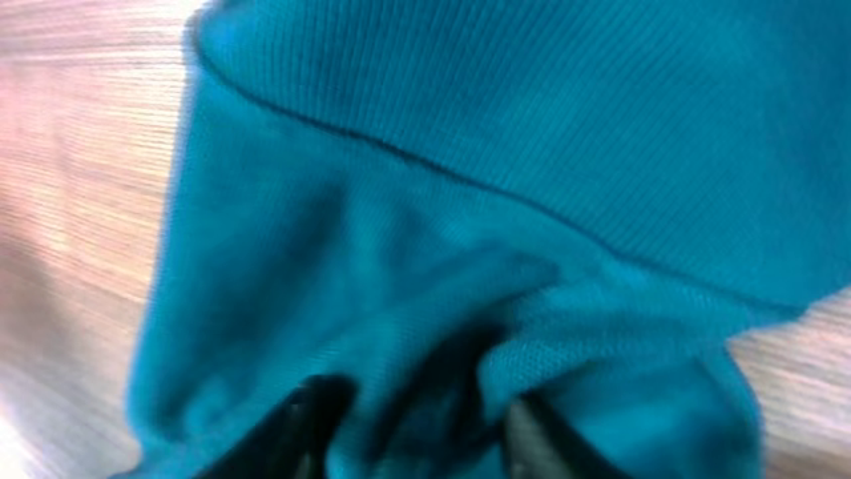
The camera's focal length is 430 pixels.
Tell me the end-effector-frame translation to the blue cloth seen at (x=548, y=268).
The fingertips need to go 0.032 m right, 0.019 m up and 0.025 m forward.
